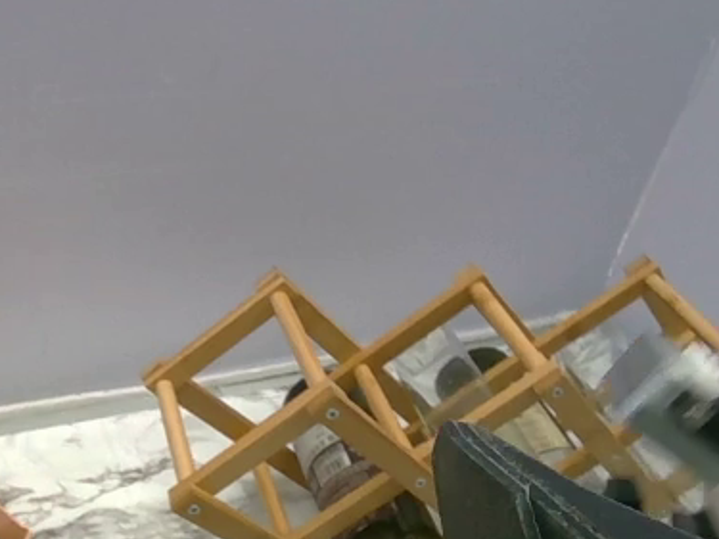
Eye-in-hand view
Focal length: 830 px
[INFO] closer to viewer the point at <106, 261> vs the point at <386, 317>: The point at <106, 261>.
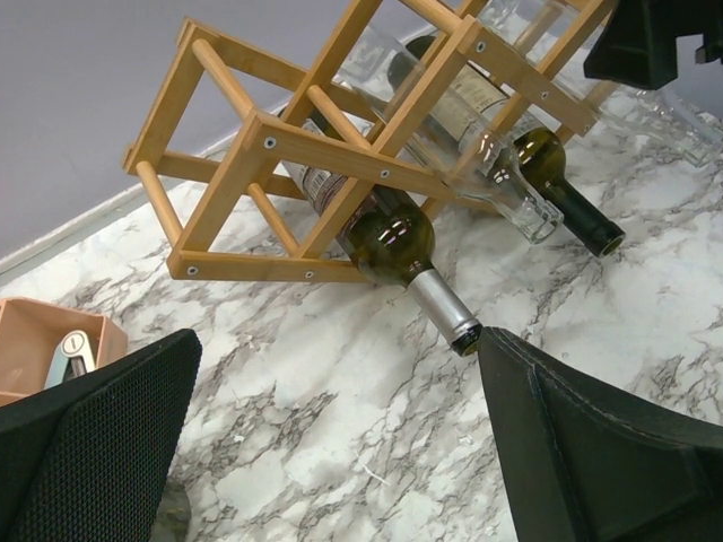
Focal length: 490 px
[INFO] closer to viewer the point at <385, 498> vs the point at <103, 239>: The point at <385, 498>.
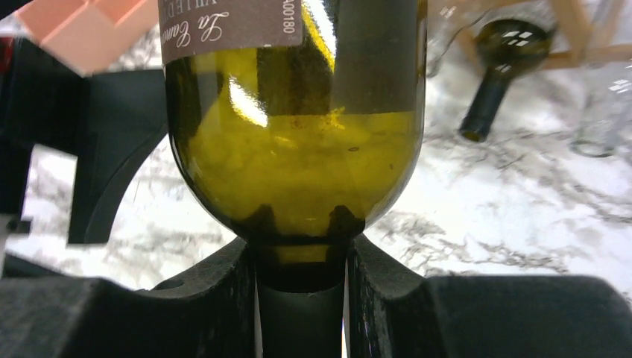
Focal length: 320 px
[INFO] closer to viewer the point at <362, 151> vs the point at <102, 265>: The point at <362, 151>.
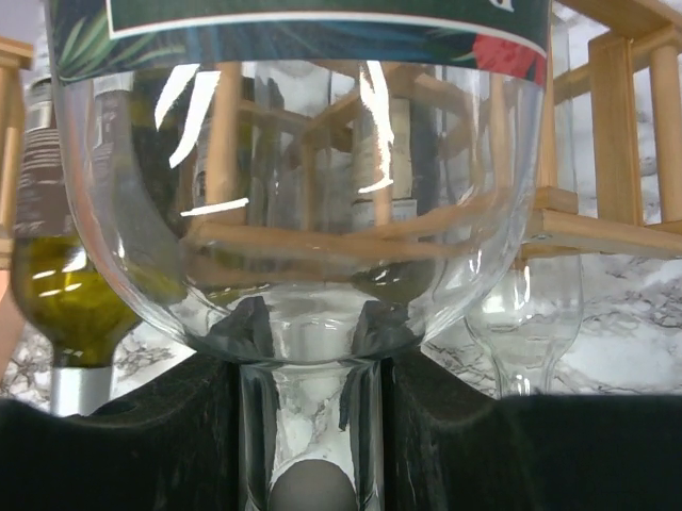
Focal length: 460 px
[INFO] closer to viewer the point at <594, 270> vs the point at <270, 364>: The point at <270, 364>.
